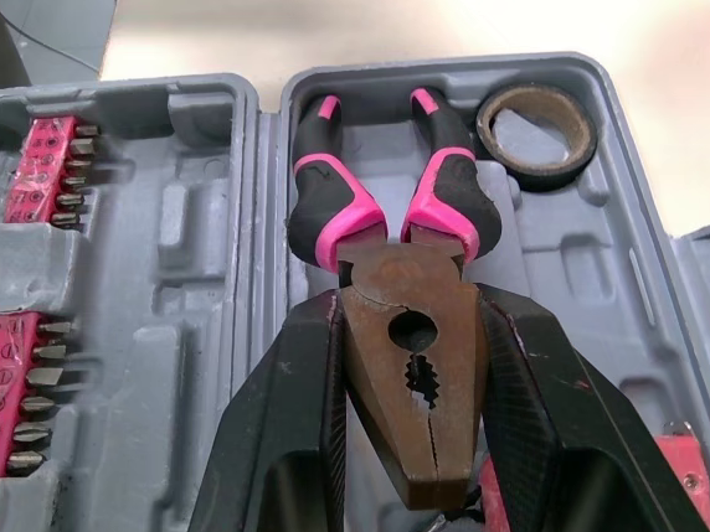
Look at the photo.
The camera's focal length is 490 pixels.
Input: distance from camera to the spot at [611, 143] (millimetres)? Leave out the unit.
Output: 169
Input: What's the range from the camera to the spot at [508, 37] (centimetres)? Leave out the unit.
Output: 20.9
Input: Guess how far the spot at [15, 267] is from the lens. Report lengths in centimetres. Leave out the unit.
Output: 15.7
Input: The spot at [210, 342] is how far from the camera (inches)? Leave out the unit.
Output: 5.8
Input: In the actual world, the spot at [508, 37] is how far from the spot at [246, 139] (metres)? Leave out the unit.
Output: 0.126
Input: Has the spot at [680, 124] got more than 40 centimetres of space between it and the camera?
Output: No.
